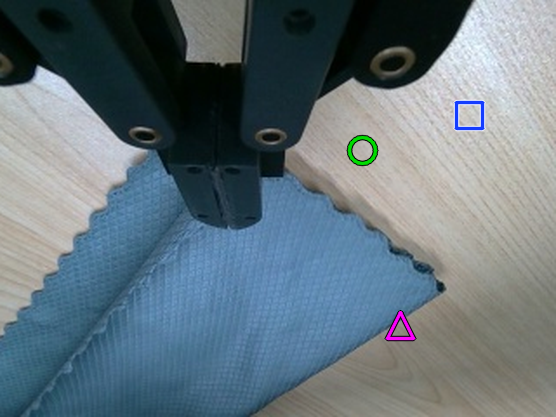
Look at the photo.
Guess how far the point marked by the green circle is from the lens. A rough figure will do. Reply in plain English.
About 12 centimetres from the camera.

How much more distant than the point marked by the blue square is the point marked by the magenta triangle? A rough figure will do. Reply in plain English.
That's about 6 centimetres.

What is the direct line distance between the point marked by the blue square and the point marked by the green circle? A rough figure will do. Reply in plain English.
Looks like 3 centimetres.

